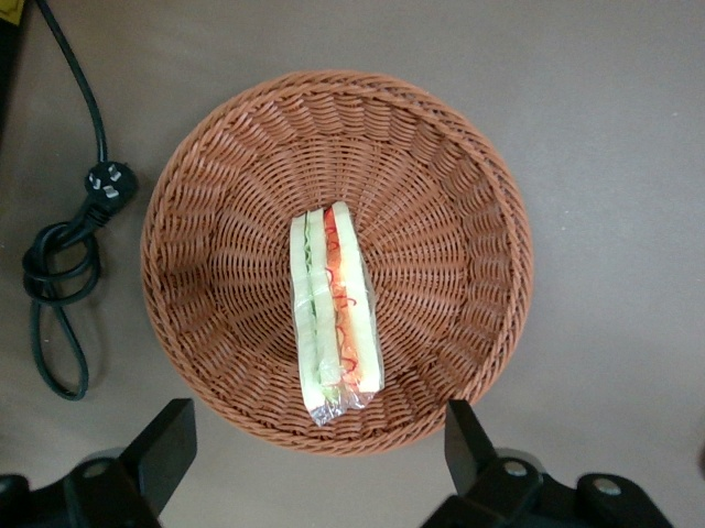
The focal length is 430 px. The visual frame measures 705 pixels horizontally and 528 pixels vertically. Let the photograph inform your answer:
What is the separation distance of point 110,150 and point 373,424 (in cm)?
31.9

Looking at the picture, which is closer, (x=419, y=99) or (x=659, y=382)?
(x=419, y=99)

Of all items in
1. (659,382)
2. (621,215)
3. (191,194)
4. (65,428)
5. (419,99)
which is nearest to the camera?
(419,99)

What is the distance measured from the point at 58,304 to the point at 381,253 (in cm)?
28.3

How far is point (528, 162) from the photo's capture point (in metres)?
0.349

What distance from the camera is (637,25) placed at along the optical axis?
1.074 ft

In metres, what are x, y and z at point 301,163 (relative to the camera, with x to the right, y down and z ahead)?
(-0.043, -0.085, 0.340)

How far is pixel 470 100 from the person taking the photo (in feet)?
1.120

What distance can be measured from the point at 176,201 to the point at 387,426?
0.241 meters

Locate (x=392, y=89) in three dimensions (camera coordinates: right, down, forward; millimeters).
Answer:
(25, -123, 291)

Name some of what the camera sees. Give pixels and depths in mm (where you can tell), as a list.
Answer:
- coiled black cable (62, 275)
- basket (463, 221): 346 mm
- sandwich (334, 312): 282 mm

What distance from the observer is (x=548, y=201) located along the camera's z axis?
0.354 m

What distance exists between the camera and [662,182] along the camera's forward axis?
348 mm

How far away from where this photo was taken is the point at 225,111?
0.298 metres

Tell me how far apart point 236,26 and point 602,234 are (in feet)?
1.131

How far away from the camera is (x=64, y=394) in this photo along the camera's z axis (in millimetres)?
399

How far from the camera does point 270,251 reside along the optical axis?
0.355 metres

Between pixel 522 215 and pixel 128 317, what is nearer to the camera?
pixel 522 215
